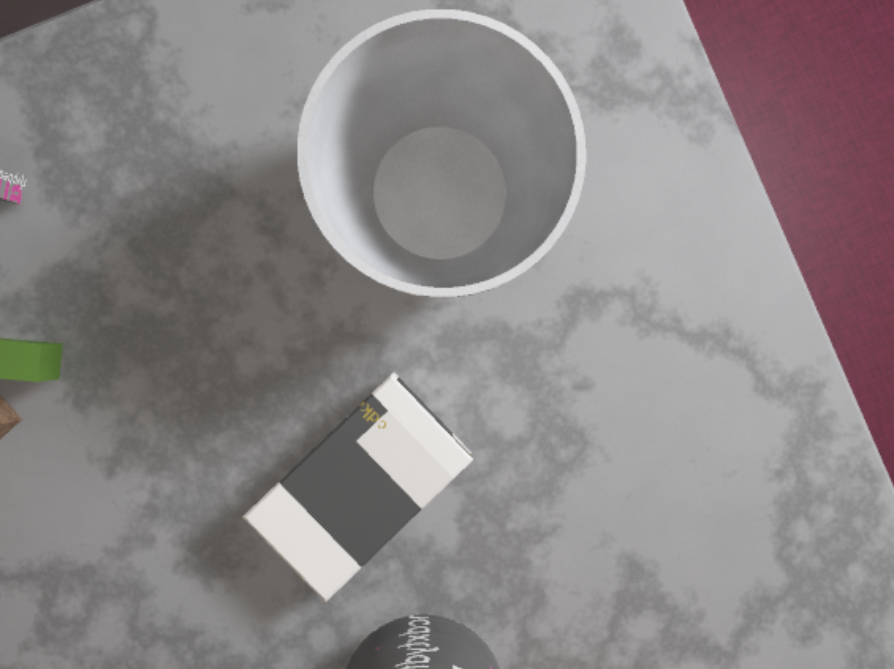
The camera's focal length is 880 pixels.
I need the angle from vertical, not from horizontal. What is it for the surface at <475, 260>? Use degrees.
23
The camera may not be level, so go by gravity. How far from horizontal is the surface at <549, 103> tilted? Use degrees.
87
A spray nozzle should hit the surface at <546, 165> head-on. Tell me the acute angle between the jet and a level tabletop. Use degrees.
11
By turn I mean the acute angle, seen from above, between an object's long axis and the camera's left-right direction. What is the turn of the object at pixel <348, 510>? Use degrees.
44
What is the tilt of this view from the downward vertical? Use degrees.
1
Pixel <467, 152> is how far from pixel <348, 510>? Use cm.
12
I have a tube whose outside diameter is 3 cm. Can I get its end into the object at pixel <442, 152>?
yes
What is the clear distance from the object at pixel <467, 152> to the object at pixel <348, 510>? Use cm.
3
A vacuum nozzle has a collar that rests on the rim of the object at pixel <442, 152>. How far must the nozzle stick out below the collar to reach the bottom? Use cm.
6
